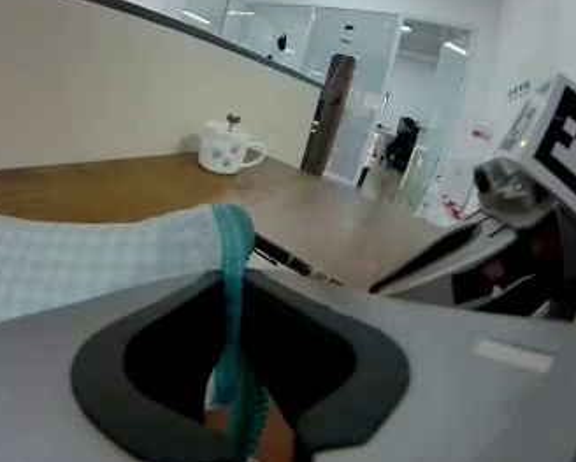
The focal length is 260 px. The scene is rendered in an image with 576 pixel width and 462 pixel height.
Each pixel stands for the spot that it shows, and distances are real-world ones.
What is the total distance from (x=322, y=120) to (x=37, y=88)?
1.61m

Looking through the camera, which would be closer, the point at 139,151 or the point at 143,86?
the point at 143,86

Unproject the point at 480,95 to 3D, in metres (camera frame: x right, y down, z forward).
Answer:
(2.425, -1.431, 2.686)

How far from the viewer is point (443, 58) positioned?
3.01 m

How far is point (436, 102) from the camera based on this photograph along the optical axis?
10.762 feet

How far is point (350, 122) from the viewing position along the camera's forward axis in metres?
3.46

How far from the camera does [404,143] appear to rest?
12.659ft

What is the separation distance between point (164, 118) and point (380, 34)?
374.5 cm

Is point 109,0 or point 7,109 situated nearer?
point 7,109

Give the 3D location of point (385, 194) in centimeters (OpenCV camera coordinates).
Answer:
(141.3, -48.1, 382.9)

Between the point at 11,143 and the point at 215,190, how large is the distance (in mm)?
319

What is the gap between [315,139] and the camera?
1.66 metres

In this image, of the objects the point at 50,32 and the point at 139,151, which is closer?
the point at 50,32

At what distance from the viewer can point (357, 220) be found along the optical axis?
0.50 metres

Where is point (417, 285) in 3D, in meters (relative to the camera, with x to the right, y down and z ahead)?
(0.079, 0.036, 0.168)

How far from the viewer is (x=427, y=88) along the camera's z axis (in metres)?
3.42

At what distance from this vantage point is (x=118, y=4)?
244 millimetres

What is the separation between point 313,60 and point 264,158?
352.2 cm

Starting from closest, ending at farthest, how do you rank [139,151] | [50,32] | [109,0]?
[50,32], [109,0], [139,151]

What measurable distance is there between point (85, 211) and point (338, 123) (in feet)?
5.88

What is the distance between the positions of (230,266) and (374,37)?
400.9 centimetres

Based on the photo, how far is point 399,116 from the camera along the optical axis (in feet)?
12.24

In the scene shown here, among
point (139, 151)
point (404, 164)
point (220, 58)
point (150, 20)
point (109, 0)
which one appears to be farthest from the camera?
point (404, 164)
